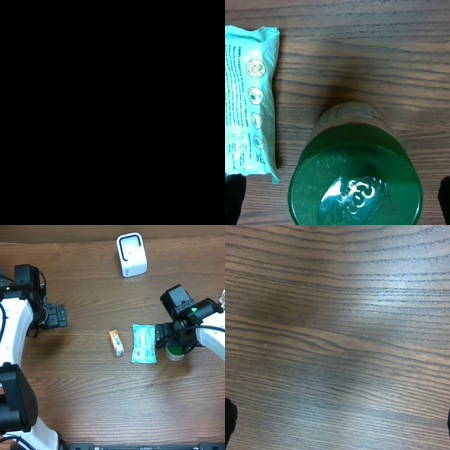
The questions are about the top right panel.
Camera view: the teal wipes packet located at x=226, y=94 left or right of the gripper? left
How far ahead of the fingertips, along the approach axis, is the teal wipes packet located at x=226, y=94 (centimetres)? 6.8
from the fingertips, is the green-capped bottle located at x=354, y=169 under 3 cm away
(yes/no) Yes
